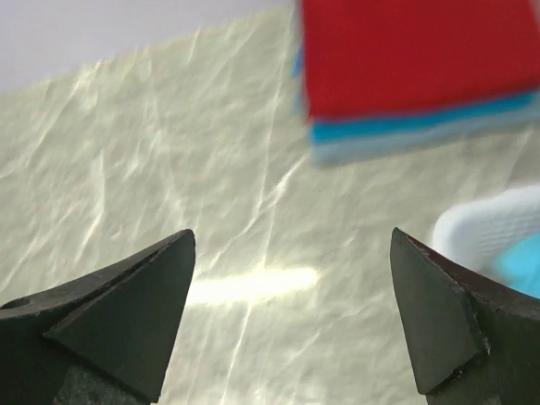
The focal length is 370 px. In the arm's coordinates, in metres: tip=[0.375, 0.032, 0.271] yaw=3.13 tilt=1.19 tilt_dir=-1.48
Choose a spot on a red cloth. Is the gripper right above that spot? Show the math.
Red cloth: at (398, 43)
Where the gripper would land: (364, 281)
Error right in the picture ≈ 0.055 m
Error up in the picture ≈ 0.237 m
Picture right, in the arm's axes = (cos(yaw), sin(yaw)) = (cos(3.13), sin(3.13)) = (-1.000, 0.012)
Picture up, in the arm's axes = (-sin(yaw), cos(yaw)) = (-0.012, -1.000)
Move = error right × picture right + error up × picture up = 0.055 × (-1.000, 0.012) + 0.237 × (-0.012, -1.000) = (-0.058, -0.236) m
Target = tip + move = (0.375, 0.032) + (-0.058, -0.236) = (0.317, -0.204) m
Distance to move = √((-0.058)² + (-0.236)²) = 0.243 m
Lined up (within 0.02 m)? 0.243 ≥ 0.02, so no
